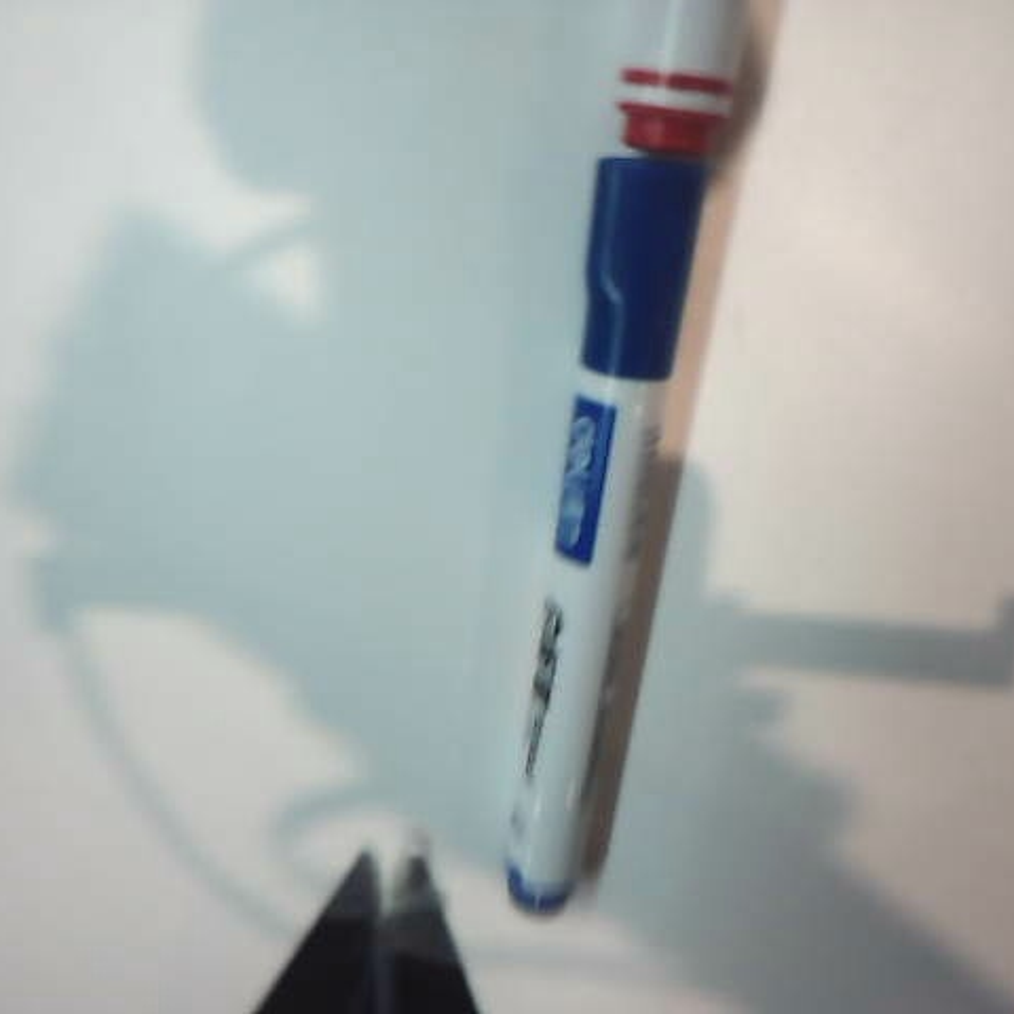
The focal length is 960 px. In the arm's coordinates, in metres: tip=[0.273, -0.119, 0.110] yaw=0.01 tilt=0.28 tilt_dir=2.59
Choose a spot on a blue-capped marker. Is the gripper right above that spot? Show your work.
Blue-capped marker: pixel (601, 529)
Going straight down, the gripper lands at: (538, 573)
Gap right in the picture ≈ 0.011 m
Gap up in the picture ≈ 0.012 m
Picture right, in the arm's axes = (cos(yaw), sin(yaw)) = (cos(0.01), sin(0.01)) = (1.000, 0.010)
Picture up, in the arm's axes = (-sin(yaw), cos(yaw)) = (-0.010, 1.000)
Move = gap right × picture right + gap up × picture up = 0.011 × (1.000, 0.010) + 0.012 × (-0.010, 1.000) = (0.011, 0.012) m
New position = tip + move = (0.273, -0.119) + (0.011, 0.012) = (0.284, -0.107) m
Length of the move = √(0.011² + 0.012²) = 0.016 m
Lined up (within 0.02 m)? 0.016 < 0.02, so yes
